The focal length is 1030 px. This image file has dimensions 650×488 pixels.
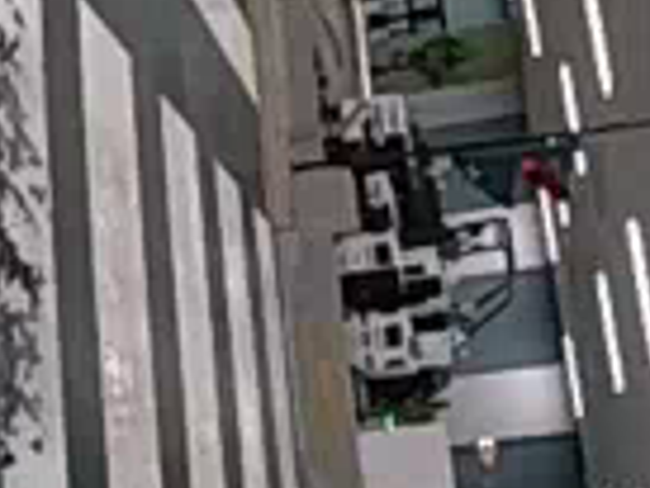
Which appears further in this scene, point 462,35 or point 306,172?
point 462,35

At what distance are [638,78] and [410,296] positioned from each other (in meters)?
3.062

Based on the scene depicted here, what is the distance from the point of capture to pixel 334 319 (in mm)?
7836

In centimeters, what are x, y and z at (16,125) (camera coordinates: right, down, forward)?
(-86.4, -33.1, 282.9)

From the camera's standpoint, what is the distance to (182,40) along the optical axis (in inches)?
197.81

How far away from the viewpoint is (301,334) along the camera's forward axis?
717.8cm

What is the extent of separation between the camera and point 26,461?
2580mm

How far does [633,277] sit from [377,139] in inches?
100.17

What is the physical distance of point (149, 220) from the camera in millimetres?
4003

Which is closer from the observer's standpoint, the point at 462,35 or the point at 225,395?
the point at 225,395

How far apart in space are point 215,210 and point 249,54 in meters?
1.993

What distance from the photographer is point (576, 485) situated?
1462.2 cm

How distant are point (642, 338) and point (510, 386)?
6002 millimetres

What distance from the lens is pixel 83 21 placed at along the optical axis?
3.562 metres

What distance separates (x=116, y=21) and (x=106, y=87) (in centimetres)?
39.8

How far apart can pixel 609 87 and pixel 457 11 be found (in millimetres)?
6608

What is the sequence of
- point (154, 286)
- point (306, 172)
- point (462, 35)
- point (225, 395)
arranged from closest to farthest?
point (154, 286) < point (225, 395) < point (306, 172) < point (462, 35)

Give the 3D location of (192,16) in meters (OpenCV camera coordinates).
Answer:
(-0.689, -1.160, 5.261)

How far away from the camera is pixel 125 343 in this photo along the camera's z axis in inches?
137.03

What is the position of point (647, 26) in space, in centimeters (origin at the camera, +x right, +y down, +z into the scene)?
(222.4, -151.8, 742.7)

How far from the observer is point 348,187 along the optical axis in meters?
7.080

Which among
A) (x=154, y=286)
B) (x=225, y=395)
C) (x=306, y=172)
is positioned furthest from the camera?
(x=306, y=172)
